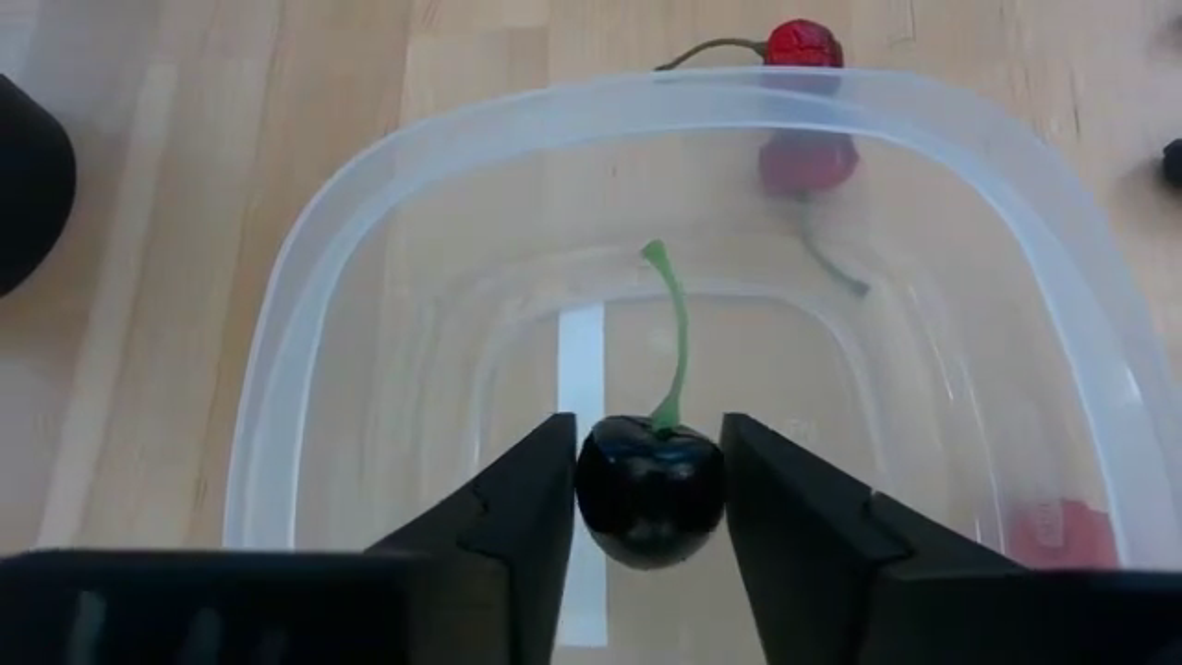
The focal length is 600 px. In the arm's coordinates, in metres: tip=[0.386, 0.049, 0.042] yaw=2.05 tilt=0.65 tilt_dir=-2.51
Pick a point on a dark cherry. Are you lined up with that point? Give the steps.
Dark cherry: at (649, 490)
Spot straight below the gripper: (651, 443)
Offset right in the picture ≈ 0.000 m
Offset up in the picture ≈ -0.009 m
Picture right, in the arm's axes = (cos(yaw), sin(yaw)) = (cos(2.05), sin(2.05)) = (-0.461, 0.887)
Picture up, in the arm's axes = (-sin(yaw), cos(yaw)) = (-0.887, -0.461)
Move = offset right × picture right + offset up × picture up = 0.000 × (-0.461, 0.887) + (-0.009) × (-0.887, -0.461) = (0.008, 0.004) m
New position = tip + move = (0.386, 0.049) + (0.008, 0.004) = (0.394, 0.053) m
Length of the move = √(0.008² + 0.004²) = 0.009 m
Lined up (within 0.02 m)? 0.009 < 0.02, so yes
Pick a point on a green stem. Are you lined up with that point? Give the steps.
Green stem: at (682, 342)
Spot straight below the gripper: (651, 443)
Offset right in the picture ≈ 0.007 m
Offset up in the picture ≈ 0.029 m
Picture right, in the arm's axes = (cos(yaw), sin(yaw)) = (cos(2.05), sin(2.05)) = (-0.461, 0.887)
Picture up, in the arm's axes = (-sin(yaw), cos(yaw)) = (-0.887, -0.461)
Move = offset right × picture right + offset up × picture up = 0.007 × (-0.461, 0.887) + 0.029 × (-0.887, -0.461) = (-0.029, -0.007) m
New position = tip + move = (0.386, 0.049) + (-0.029, -0.007) = (0.357, 0.042) m
Length of the move = √((-0.029)² + (-0.007)²) = 0.030 m
Lined up (within 0.02 m)? 0.030 ≥ 0.02, so no
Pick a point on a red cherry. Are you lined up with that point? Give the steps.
Red cherry: at (802, 43)
Spot straight below the gripper: (651, 443)
Offset right in the picture ≈ 0.045 m
Offset up in the picture ≈ 0.114 m
Picture right, in the arm's axes = (cos(yaw), sin(yaw)) = (cos(2.05), sin(2.05)) = (-0.461, 0.887)
Picture up, in the arm's axes = (-sin(yaw), cos(yaw)) = (-0.887, -0.461)
Move = offset right × picture right + offset up × picture up = 0.045 × (-0.461, 0.887) + 0.114 × (-0.887, -0.461) = (-0.122, -0.013) m
New position = tip + move = (0.386, 0.049) + (-0.122, -0.013) = (0.264, 0.036) m
Length of the move = √((-0.122)² + (-0.013)²) = 0.123 m
Lined up (within 0.02 m)? 0.123 ≥ 0.02, so no
